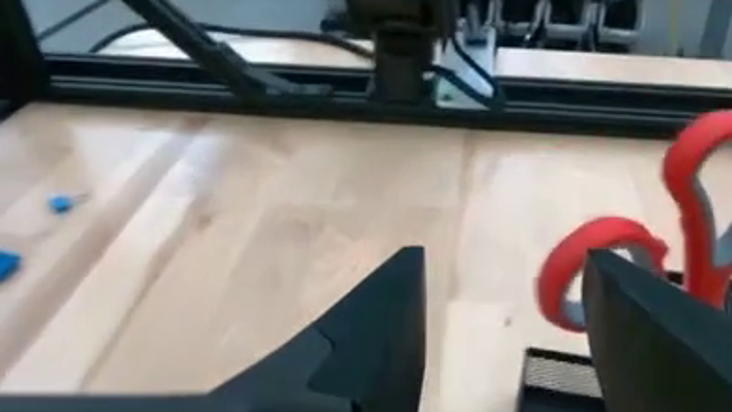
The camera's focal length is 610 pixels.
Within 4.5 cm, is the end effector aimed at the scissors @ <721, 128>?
No.
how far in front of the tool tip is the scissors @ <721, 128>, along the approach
5.9 cm.
